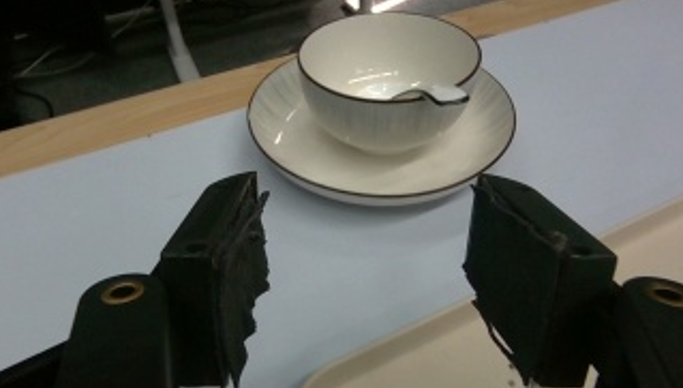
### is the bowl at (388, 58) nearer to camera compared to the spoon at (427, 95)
No

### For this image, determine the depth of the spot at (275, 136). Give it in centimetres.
32.7 centimetres

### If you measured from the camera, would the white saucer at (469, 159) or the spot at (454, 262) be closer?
The spot at (454, 262)

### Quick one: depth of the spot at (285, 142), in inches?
12.9 inches

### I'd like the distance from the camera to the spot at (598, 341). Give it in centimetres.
7.6 centimetres

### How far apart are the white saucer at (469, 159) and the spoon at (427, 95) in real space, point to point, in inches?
3.1 inches

